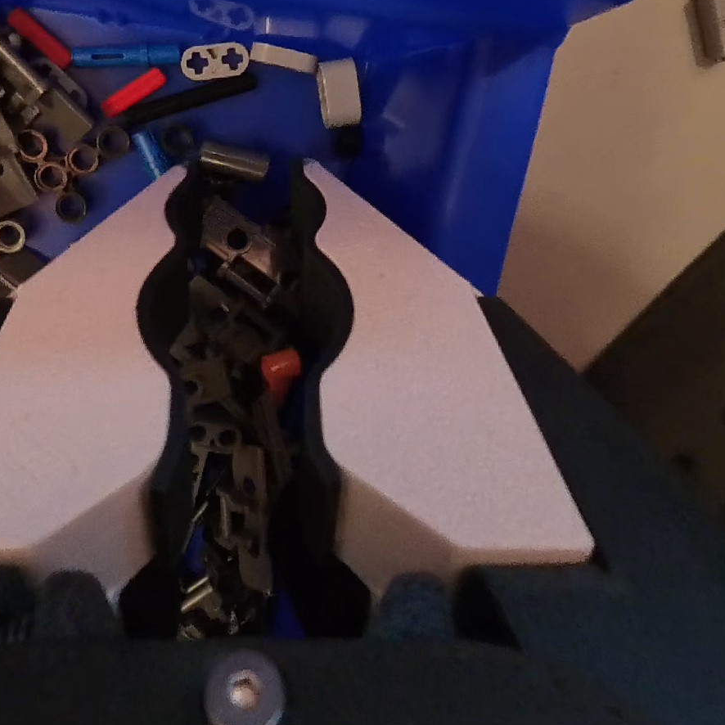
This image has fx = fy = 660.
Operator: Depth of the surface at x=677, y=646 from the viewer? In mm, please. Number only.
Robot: 67
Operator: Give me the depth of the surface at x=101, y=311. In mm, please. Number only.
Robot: 87
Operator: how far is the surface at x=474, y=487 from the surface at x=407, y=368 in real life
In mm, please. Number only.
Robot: 17
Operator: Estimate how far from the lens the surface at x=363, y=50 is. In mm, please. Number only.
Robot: 131
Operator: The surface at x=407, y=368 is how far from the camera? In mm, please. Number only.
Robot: 86
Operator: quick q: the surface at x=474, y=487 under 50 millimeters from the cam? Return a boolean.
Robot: false
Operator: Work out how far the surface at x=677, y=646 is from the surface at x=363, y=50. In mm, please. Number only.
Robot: 112
